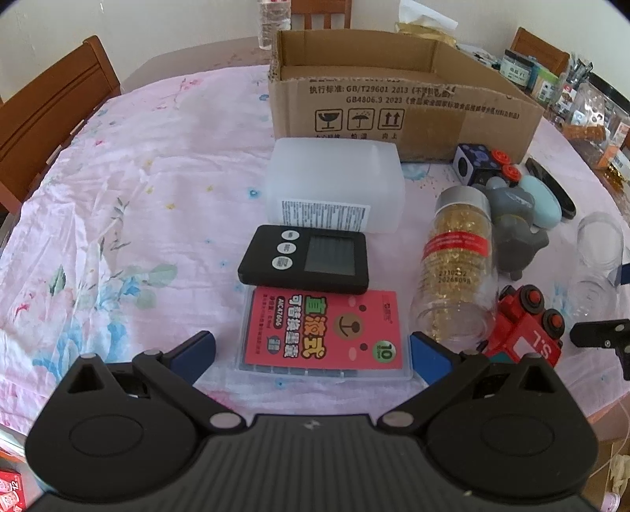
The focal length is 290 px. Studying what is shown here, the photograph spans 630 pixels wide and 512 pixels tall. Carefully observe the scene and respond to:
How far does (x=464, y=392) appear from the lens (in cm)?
7.0

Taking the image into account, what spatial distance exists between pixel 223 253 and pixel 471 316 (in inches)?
5.85

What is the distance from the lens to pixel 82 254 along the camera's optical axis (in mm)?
177

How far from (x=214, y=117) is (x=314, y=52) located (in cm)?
18.6

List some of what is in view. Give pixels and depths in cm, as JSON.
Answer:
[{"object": "open cardboard box", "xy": [401, 114], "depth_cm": 19.3}, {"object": "white plastic box", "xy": [334, 189], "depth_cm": 16.2}, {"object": "black timer", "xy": [305, 260], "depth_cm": 16.1}, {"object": "red-labelled flat case", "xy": [327, 331], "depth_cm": 14.3}]

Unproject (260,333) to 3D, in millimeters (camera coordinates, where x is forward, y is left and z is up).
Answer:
(141, 25, -34)

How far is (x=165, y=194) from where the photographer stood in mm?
211

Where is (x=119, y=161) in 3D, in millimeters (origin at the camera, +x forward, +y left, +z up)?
(242, 199, 106)

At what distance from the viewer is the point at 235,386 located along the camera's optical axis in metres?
0.136

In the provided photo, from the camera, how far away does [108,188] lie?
218mm

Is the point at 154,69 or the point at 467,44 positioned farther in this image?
the point at 467,44

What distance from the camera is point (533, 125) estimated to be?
0.196m

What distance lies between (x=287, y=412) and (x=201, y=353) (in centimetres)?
5.0

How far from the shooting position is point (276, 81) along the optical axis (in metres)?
0.167

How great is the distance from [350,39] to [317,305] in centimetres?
38.4

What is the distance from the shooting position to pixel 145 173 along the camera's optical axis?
8.91 inches

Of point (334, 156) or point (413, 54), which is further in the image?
point (413, 54)
